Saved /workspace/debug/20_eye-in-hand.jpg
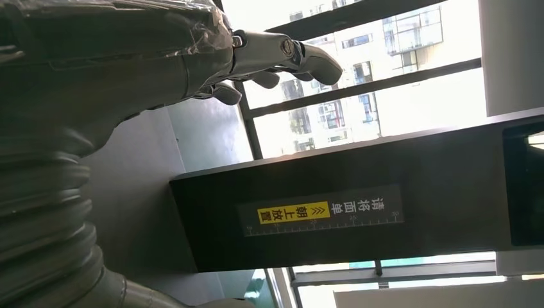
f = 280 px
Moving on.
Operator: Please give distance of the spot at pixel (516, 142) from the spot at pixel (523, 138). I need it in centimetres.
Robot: 0.6 cm
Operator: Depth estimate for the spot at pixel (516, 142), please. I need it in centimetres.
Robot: 25.6 cm
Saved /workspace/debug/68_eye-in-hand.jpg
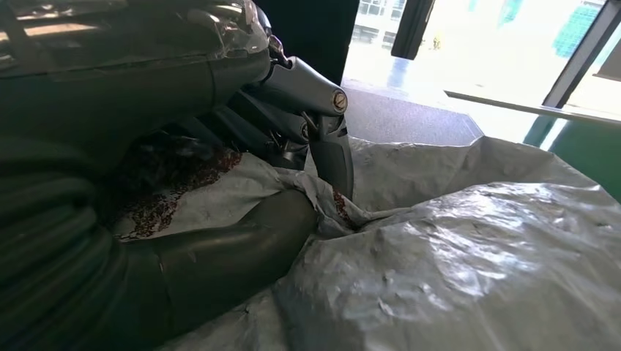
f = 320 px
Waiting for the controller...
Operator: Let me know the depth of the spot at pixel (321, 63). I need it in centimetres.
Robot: 31.0 cm
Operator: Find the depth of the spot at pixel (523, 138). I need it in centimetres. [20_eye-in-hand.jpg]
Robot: 25.4 cm
